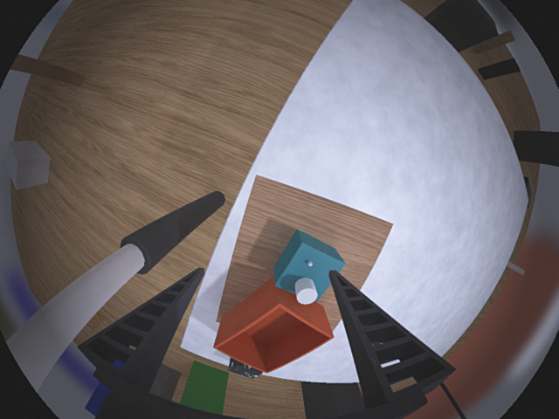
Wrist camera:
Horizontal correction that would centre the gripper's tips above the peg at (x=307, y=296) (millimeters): 128
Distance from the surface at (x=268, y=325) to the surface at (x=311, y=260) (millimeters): 218
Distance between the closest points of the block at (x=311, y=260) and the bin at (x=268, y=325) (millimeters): 7
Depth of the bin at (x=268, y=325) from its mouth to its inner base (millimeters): 85
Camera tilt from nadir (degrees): 13
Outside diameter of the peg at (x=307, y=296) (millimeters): 30
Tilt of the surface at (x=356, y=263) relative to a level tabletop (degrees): 0
